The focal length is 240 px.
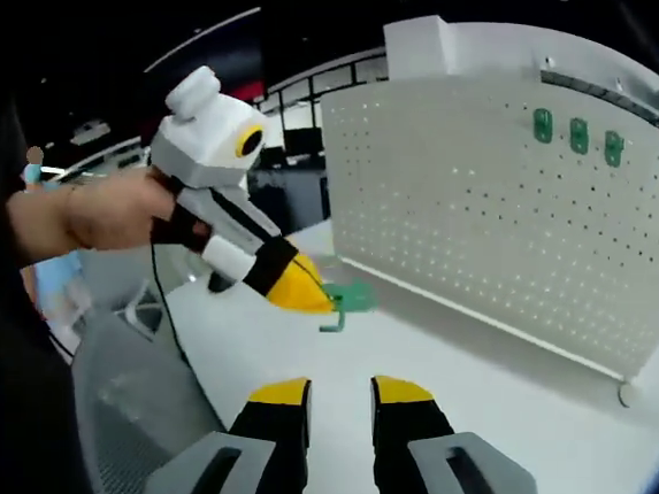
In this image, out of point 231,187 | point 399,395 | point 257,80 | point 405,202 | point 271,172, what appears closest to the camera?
point 399,395

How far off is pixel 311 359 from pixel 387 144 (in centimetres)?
35.3

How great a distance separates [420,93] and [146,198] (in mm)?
355

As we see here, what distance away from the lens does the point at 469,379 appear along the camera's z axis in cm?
24.5

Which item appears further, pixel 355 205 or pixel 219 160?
pixel 355 205

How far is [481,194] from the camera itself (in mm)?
283

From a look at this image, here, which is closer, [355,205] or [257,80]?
[355,205]

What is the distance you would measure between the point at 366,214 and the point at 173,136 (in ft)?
1.251

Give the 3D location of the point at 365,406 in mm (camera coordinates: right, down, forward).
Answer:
(41, 188, 242)

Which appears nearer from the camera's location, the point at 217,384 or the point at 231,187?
the point at 231,187

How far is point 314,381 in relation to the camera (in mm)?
282

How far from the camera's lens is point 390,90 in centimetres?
32.0

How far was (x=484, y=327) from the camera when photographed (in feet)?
1.052

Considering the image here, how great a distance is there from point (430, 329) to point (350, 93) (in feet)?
1.397

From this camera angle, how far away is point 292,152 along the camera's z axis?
2.807m

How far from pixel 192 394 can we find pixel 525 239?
1.689ft

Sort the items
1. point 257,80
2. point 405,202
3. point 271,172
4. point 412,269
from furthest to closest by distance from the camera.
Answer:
point 271,172 → point 257,80 → point 412,269 → point 405,202

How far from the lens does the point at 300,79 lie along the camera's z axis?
4048 mm

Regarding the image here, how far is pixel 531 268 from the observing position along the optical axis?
0.252 metres

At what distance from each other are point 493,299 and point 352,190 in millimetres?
323

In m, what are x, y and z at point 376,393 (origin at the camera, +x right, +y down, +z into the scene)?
(0.019, 0.060, 0.086)

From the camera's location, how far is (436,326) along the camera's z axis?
1.130 feet

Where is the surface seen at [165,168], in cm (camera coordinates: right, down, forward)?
(-11.0, -5.4, 13.0)
